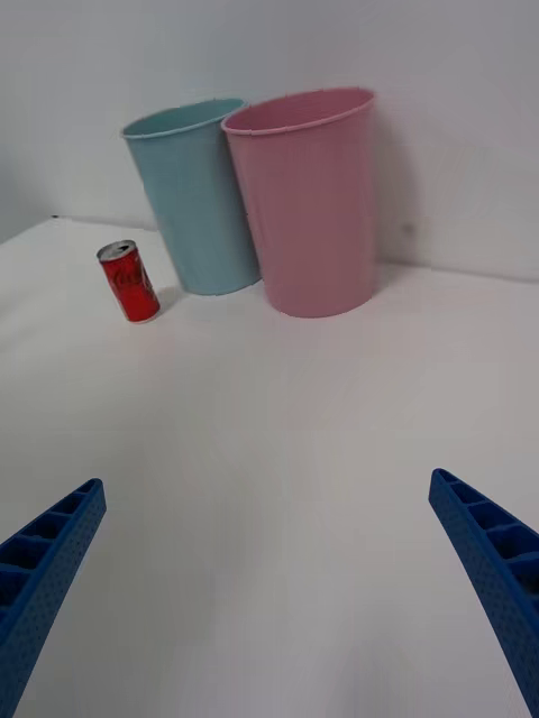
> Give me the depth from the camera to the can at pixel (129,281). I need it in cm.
Around 57.3 cm
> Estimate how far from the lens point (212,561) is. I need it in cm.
Around 33.1 cm
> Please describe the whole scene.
Two tall, open-topped bins, one light blue and one pink, stand on a white surface near a white wall, with a small red drink can to their left. Two blue gripper fingers reach in from the lower left and lower right edges. The surface between the fingers is empty.
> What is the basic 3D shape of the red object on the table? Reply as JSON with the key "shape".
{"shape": "cylinder"}
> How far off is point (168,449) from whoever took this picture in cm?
Around 42.5 cm
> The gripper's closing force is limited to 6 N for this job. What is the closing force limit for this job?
6 N.
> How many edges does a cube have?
A cube has 12 edges.
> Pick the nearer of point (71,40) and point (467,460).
Point (467,460)
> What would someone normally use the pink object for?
It is normally used as a bin for holding rubbish or other loose items.
